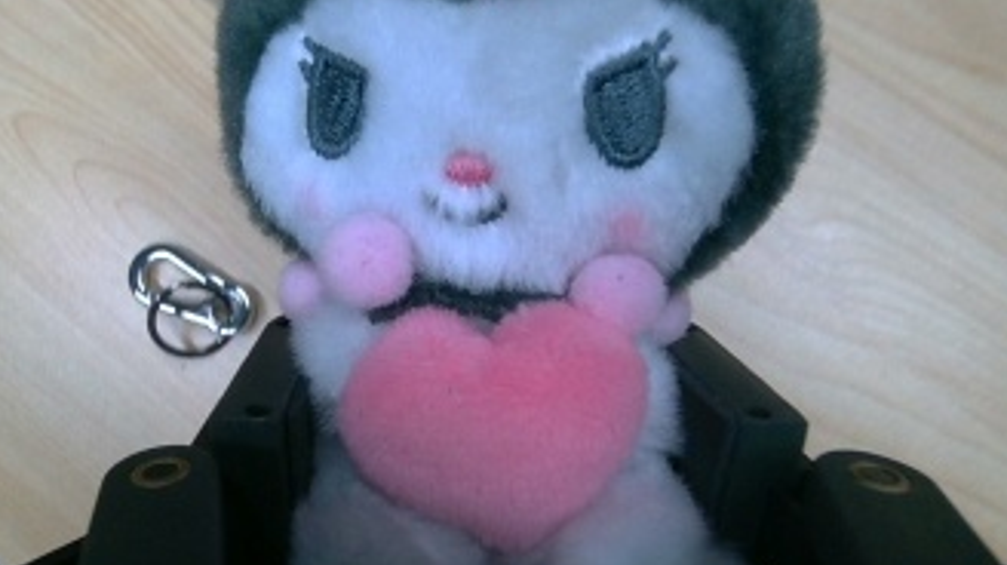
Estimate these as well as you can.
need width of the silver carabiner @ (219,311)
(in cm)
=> 4.5
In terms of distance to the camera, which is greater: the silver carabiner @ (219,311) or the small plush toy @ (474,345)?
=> silver carabiner
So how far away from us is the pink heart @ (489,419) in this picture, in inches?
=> 2.9
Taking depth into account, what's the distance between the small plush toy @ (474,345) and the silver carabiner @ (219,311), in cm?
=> 18.5
